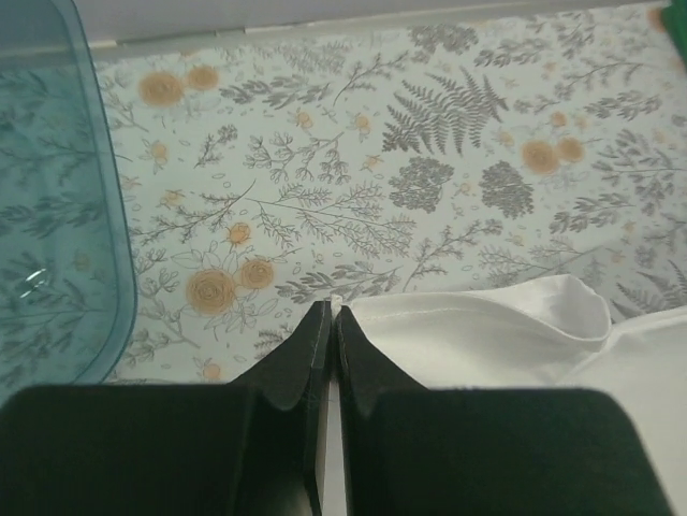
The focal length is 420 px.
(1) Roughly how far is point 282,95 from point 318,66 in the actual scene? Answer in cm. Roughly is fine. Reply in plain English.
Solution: ~5 centimeters
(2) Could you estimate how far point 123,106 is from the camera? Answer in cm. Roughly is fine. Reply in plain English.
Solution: It's about 39 centimeters away.
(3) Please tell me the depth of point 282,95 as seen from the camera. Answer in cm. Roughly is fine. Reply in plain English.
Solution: Somewhere near 41 centimeters.
